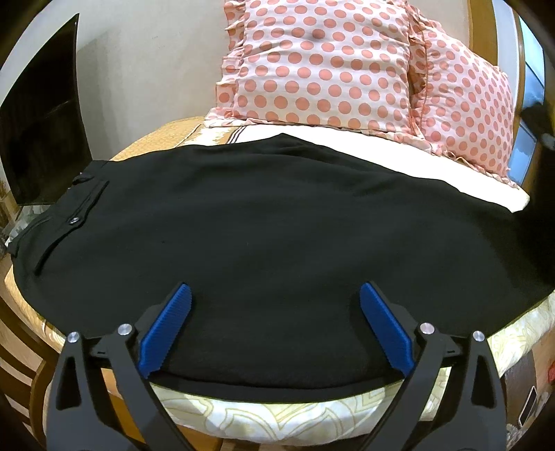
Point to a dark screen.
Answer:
(38, 131)

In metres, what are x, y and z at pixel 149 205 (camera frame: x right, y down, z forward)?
(-0.108, -0.018, 0.157)

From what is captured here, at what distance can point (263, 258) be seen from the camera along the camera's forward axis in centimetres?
12.7

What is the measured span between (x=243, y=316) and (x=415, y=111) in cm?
61.2

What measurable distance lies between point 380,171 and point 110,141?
0.88 m

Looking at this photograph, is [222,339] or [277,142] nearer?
[222,339]

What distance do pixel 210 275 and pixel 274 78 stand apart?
0.41 metres

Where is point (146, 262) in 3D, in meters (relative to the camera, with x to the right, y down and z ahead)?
(-0.085, 0.023, 0.120)

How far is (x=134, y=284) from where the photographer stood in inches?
4.22

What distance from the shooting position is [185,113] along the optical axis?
1.764ft

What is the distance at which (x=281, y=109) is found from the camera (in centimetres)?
39.7

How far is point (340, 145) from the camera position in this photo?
329mm

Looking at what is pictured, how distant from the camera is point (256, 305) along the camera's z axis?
10.7 cm

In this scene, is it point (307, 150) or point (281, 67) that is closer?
point (307, 150)

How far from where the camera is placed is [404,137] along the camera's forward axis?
37.8cm

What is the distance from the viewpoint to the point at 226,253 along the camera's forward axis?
12.8 centimetres

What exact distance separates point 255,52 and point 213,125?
19.4cm

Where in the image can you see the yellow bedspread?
(287, 413)
